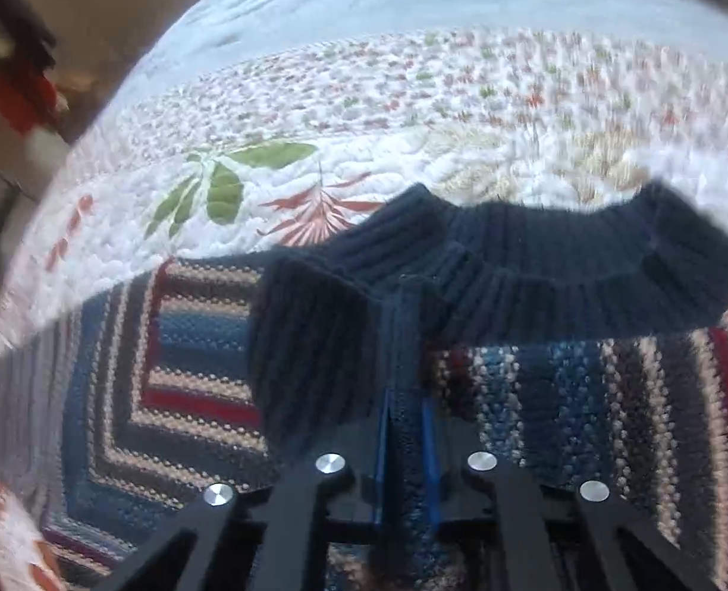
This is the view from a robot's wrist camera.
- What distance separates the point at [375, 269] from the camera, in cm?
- approximately 15.2 centimeters
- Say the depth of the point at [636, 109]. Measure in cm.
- approximately 17.2 centimeters
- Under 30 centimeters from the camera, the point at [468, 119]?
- yes
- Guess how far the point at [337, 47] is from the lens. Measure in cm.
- approximately 30.7 centimeters
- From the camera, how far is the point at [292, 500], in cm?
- approximately 6.4 centimeters
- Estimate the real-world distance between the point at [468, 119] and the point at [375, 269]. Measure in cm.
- approximately 13.1 centimeters
